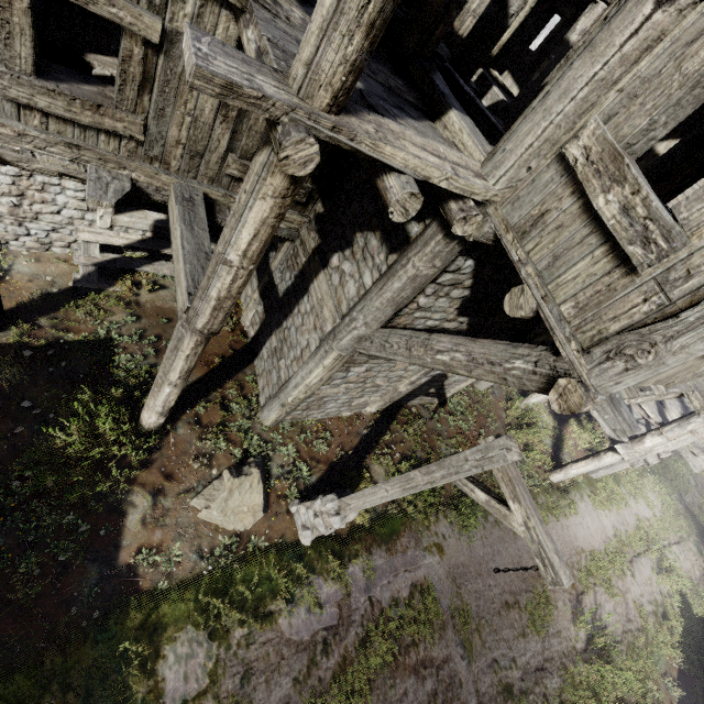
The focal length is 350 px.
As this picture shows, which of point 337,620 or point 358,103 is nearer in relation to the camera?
point 358,103

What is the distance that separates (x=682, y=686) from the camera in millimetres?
9859

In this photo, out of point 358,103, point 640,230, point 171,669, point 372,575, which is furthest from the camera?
point 372,575

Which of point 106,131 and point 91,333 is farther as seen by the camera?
point 91,333

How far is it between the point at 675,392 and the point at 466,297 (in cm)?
279

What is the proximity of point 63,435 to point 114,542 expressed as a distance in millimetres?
1939

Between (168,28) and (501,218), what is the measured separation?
406 cm

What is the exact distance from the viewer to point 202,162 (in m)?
5.12

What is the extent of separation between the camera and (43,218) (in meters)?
7.32

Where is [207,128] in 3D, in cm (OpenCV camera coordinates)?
(-192, -298, 468)

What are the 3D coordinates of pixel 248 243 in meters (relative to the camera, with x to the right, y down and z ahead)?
(-0.98, -1.02, 3.33)

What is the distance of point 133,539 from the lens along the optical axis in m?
5.84

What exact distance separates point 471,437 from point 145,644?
8.74 m

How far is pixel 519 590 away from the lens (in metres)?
8.48

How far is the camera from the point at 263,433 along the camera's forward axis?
7699mm

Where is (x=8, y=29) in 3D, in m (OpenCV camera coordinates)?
(-3.36, -3.16, 3.44)

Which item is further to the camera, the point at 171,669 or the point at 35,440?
the point at 35,440

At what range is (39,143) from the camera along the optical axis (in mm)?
4328

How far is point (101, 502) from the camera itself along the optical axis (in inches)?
232

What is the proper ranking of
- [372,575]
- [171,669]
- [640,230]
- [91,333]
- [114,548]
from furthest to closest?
[91,333] → [372,575] → [114,548] → [171,669] → [640,230]

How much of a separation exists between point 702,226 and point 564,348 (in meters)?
1.20

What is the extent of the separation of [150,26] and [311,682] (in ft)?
29.9

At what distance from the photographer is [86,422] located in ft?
20.4
